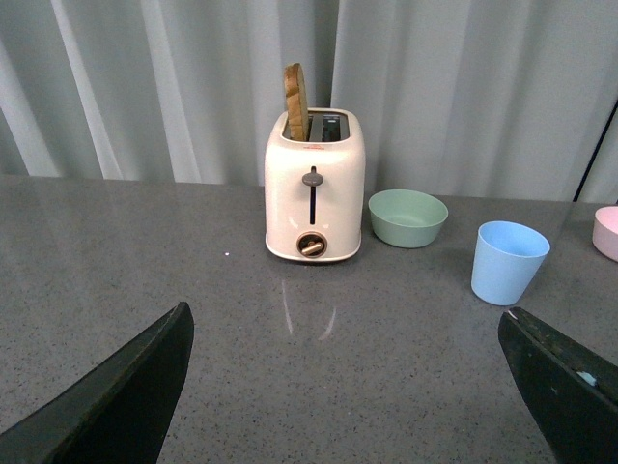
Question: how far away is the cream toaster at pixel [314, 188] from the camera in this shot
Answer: Looks like 18.0 inches.

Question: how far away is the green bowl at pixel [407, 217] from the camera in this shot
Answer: Looks like 25.5 inches.

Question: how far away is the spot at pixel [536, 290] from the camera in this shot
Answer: Looks like 19.6 inches.

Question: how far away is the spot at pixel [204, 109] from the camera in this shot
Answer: Looks like 27.0 inches.

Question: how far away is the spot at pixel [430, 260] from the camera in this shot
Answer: Looks like 21.7 inches.

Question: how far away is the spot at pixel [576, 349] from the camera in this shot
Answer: Looks like 3.1 inches.

